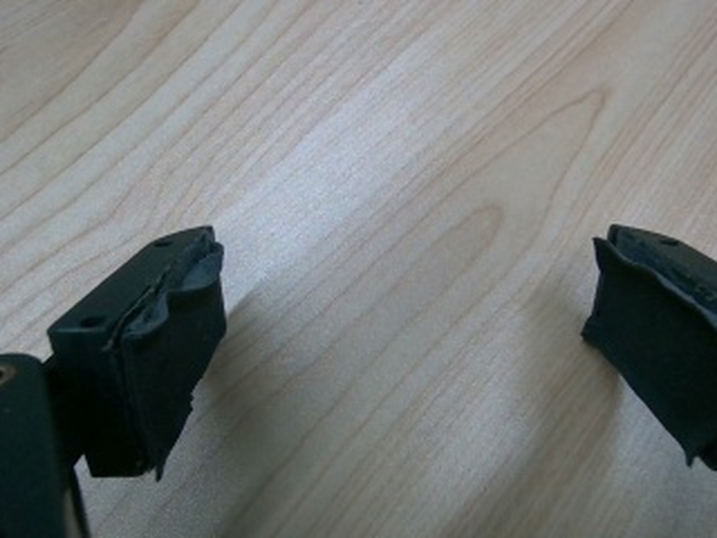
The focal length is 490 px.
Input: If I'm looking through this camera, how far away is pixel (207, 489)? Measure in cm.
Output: Looks like 9.0 cm.
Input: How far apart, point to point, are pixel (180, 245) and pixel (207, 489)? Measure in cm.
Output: Looks like 4.5 cm.
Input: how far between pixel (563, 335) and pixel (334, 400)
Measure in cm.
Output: The distance is about 4.9 cm.
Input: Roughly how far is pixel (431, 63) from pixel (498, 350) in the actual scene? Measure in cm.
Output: approx 8.0 cm
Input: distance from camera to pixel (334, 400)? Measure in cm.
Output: The camera is 9.5 cm from pixel (334, 400).
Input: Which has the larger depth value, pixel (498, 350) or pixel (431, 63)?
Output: It's pixel (431, 63).
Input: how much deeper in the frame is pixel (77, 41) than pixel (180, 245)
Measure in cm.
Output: 5.3 cm, approximately.
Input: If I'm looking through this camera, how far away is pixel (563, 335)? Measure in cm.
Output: Maybe 9.9 cm.
